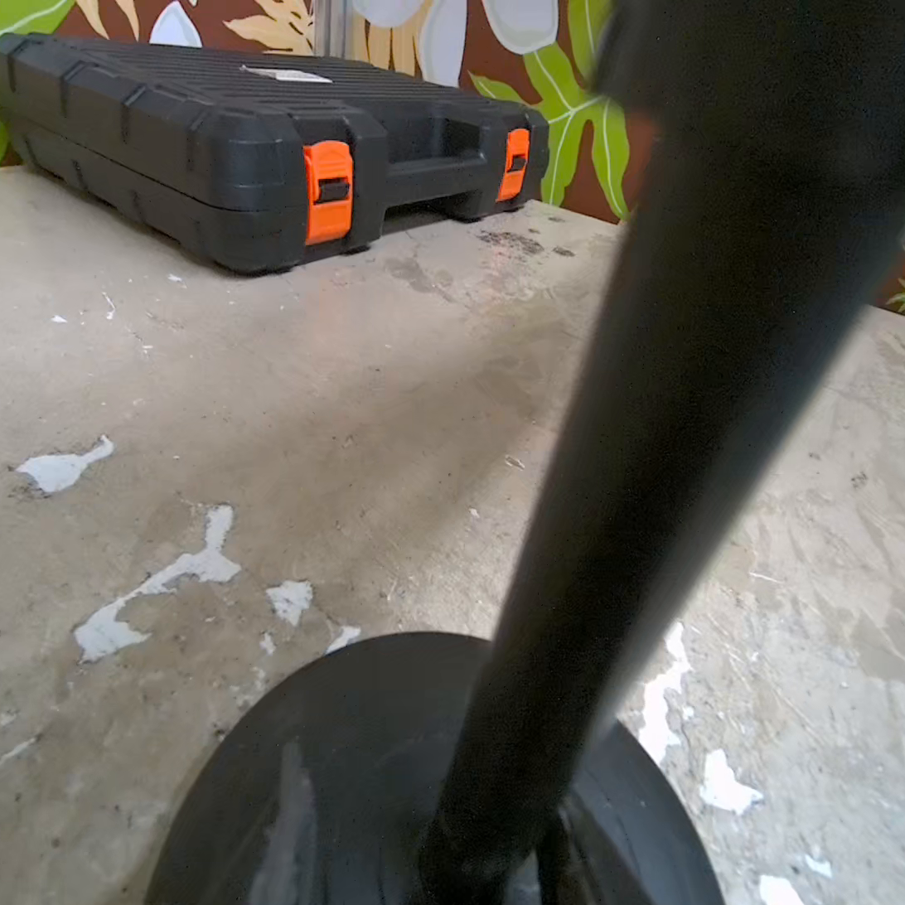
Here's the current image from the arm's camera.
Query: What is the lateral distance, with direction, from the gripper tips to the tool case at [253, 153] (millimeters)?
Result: Left by 94 mm
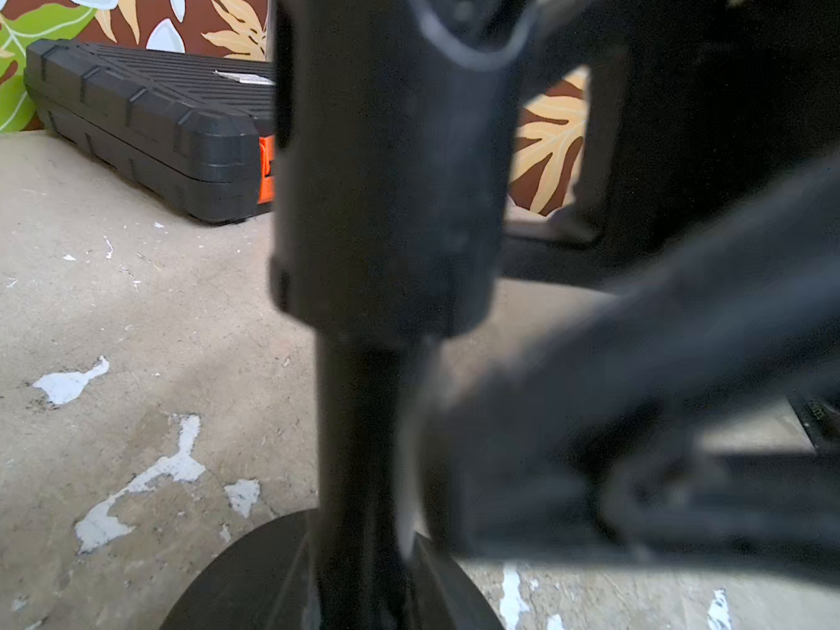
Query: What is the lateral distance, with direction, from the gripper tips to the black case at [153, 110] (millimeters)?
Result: Left by 158 mm
